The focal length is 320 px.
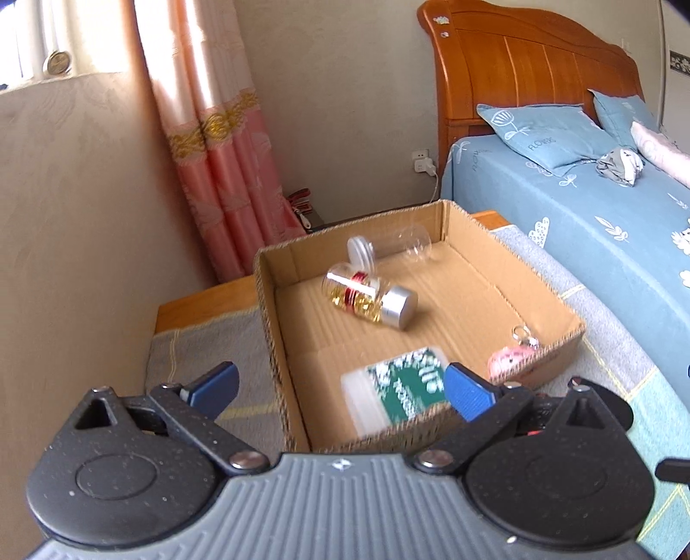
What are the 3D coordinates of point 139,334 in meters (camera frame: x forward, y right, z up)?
(0.341, -0.252, -0.057)

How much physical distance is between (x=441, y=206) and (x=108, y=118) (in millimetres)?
488

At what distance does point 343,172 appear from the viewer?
1.323 meters

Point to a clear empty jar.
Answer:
(388, 247)

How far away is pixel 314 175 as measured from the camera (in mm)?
1297

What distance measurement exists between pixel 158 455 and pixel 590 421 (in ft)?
0.375

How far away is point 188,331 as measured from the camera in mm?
371

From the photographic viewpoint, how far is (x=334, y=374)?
0.288 m

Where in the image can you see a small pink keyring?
(512,355)

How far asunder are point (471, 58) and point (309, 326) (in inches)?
49.67

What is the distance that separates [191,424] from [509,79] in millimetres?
1520

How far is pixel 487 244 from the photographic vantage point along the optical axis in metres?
0.332

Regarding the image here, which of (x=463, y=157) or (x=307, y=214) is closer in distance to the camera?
(x=463, y=157)

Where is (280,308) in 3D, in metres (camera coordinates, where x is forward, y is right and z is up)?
(0.366, -0.070, -0.023)

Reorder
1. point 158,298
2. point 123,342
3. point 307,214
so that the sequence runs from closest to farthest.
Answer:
1. point 123,342
2. point 158,298
3. point 307,214

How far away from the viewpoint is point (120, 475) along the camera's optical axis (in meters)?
0.045

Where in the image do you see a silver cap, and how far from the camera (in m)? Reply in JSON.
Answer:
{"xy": [399, 307], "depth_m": 0.292}

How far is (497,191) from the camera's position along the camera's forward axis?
949mm

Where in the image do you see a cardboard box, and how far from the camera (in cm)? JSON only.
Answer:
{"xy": [268, 318], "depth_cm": 27.6}

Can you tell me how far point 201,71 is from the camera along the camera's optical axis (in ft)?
1.377

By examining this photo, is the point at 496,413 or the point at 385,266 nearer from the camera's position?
the point at 496,413
